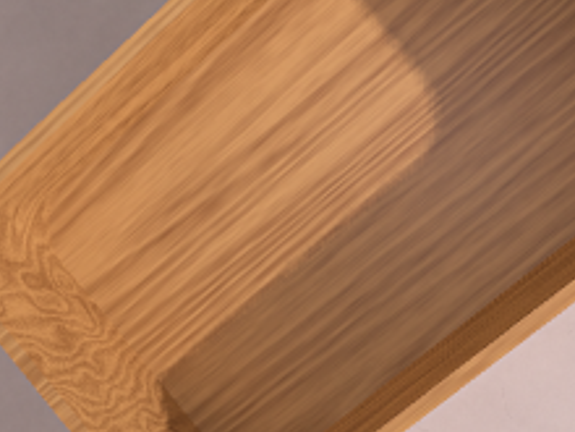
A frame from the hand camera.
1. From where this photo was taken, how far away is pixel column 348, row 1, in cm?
It's 38.0cm away.
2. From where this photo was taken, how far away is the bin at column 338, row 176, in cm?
It's 39.0cm away.
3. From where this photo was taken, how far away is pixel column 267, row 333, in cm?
It's 40.4cm away.
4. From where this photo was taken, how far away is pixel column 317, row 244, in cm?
It's 39.5cm away.
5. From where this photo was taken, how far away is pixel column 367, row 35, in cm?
It's 38.0cm away.
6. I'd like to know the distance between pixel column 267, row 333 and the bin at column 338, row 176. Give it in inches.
About 3.0in, straight-line.
